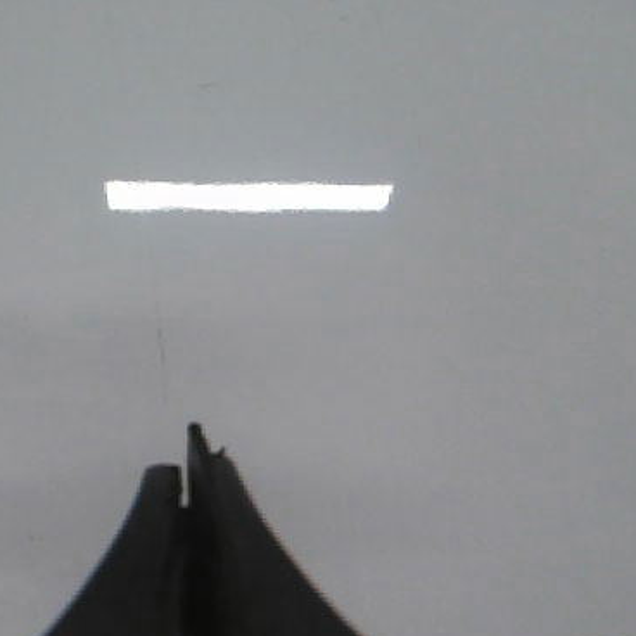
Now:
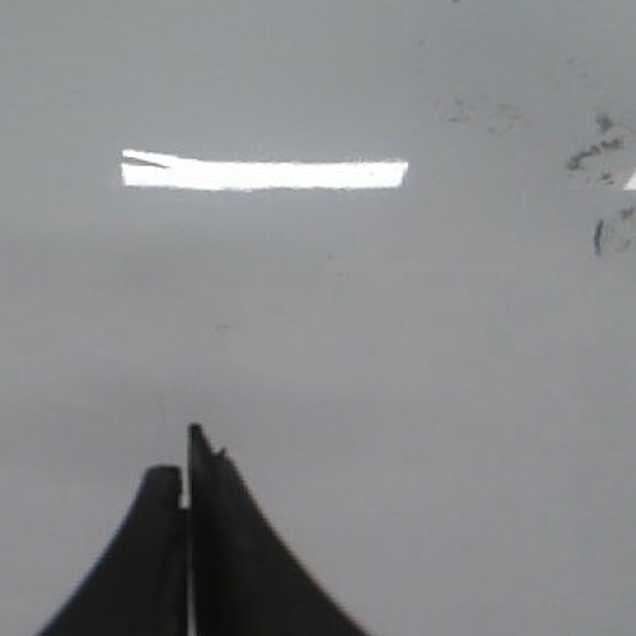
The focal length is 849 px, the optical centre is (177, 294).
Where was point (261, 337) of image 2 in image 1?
[253, 98]
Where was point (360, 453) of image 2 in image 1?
[370, 233]
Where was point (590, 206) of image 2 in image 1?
out of view
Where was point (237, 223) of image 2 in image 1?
out of view
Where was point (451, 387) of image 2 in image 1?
[476, 152]
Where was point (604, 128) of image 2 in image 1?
out of view
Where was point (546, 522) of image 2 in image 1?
[592, 309]
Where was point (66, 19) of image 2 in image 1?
out of view
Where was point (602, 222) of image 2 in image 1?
out of view
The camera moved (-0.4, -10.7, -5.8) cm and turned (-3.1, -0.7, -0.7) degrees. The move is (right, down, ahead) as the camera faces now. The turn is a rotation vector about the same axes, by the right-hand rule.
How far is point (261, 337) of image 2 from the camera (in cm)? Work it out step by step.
In image 1: (253, 98)
Lens distortion: small
Without the rotation = (253, 98) rotated by (3.1, 0.7, 0.7) degrees = (267, 50)
Disparity in y = 50 - 337 = -287 px
Pixels from centre = 50 - 294 = -244 px
Depth = (focal length · move down - pixels from centre · move ahead) / disparity = (849 · (-10.7) - (-244) · (-5.8)) / (-287) = (-9084.3 - 1415.2) / (-287) = -10499.5 / (-287) = 36.6 cm
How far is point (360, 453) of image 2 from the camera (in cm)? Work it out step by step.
In image 1: (370, 233)
Lens distortion: small
Without the rotation = (370, 233) rotated by (3.1, 0.7, 0.7) degrees = (383, 189)
Disparity in y = 189 - 453 = -264 px
Pixels from centre = 189 - 294 = -105 px
Depth = (focal length · move down - pixels from centre · move ahead) / disparity = (849 · (-10.7) - (-105) · (-5.8)) / (-264) = (-9084.3 - 609) / (-264) = -9693.3 / (-264) = 36.7 cm
